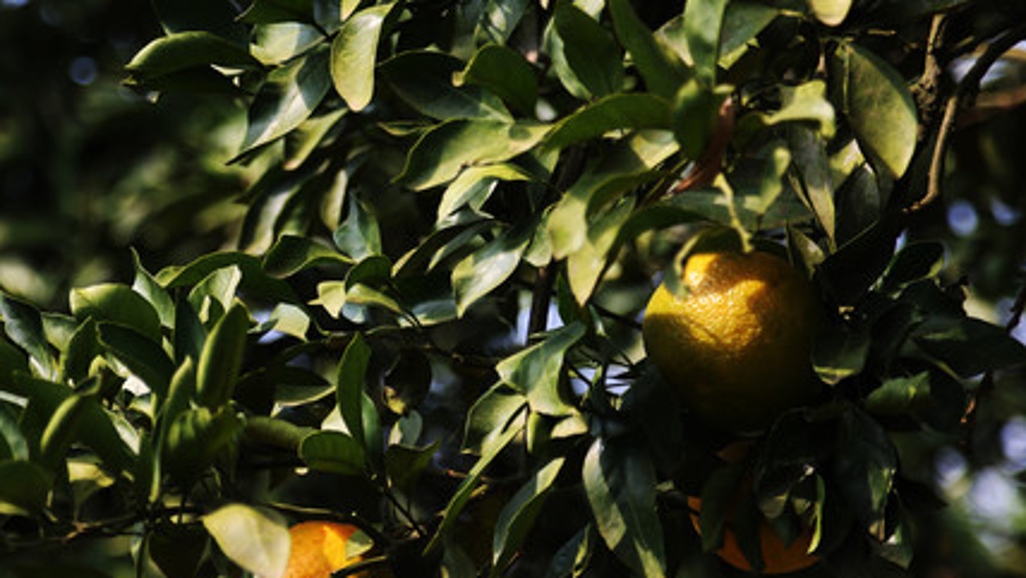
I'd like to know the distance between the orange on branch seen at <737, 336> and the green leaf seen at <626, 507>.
approximately 3.3 inches
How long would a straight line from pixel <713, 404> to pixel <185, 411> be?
approximately 8.6 inches
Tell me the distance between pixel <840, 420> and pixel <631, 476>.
approximately 3.5 inches
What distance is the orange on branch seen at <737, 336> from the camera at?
approximately 31.1 inches
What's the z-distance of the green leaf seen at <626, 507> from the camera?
approximately 30.7 inches
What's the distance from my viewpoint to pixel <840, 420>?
approximately 31.1 inches
